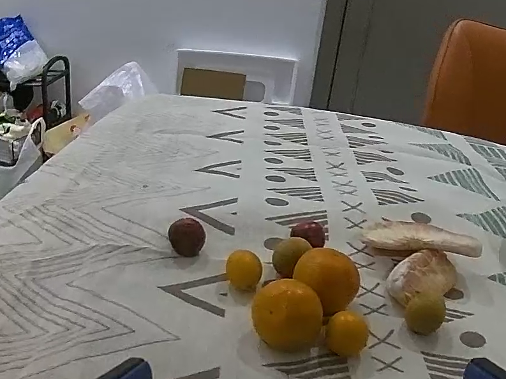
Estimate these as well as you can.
**Question:** If a scanner bar swept this photo starting at its right side, which would it pass over later, the yellow-green fruit at (426, 311) or the orange at (284, 308)?
(A) the orange (B) the yellow-green fruit
**Answer:** (A)

**Question:** Moving from the yellow-green fruit at (426, 311) to the orange at (284, 308), does the horizontal pixel coordinate increase?
(A) yes (B) no
**Answer:** (B)

